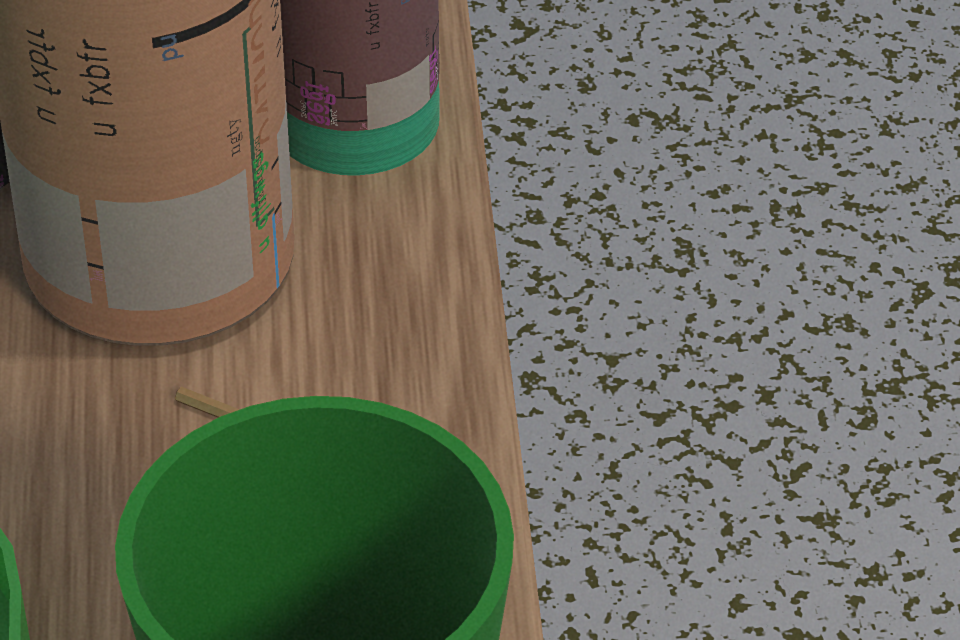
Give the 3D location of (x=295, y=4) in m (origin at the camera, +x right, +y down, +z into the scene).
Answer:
(-0.044, -0.076, 0.706)

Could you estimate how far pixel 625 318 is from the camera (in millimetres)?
1929

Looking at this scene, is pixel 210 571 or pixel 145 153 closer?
pixel 210 571

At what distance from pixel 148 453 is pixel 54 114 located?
8.3cm

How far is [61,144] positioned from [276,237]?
6.5 centimetres

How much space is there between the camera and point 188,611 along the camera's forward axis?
553mm

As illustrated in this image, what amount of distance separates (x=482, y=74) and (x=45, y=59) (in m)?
1.475

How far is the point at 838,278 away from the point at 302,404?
1.440 meters

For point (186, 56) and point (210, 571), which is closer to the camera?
point (210, 571)

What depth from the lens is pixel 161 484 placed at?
1.742ft

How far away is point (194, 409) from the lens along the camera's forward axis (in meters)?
0.684

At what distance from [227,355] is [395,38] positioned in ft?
0.288

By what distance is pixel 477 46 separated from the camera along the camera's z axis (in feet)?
6.971

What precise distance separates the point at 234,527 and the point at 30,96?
0.139 meters

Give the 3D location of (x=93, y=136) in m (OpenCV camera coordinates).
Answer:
(-0.085, -0.040, 0.647)

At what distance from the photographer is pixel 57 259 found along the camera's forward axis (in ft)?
2.236

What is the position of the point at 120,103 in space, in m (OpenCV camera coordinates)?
(-0.078, -0.047, 0.639)

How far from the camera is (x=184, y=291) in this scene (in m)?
0.682

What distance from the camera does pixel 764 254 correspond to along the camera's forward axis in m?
1.972

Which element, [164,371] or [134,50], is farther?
[164,371]

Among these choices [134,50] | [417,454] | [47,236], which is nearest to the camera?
[417,454]

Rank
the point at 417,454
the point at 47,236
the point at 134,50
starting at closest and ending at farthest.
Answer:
1. the point at 417,454
2. the point at 134,50
3. the point at 47,236

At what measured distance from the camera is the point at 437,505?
0.545m
